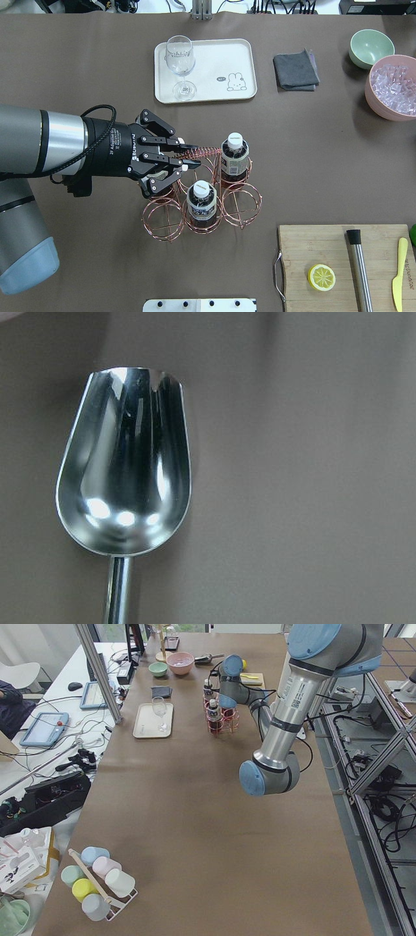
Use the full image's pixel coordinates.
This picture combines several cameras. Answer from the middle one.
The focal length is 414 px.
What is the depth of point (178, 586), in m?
0.356
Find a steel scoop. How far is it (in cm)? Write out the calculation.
Position in the image: (125, 479)
Edges: (56, 507), (169, 538)
Apparent size = sqrt((169 - 56)^2 + (538 - 507)^2) = 117 px
Actual size ≈ 8.3 cm
Depth = focal length * actual size / apparent size = 414 * 8.3 / 117 = 29.4 cm
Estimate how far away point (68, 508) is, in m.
0.300
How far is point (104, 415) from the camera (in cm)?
31.3
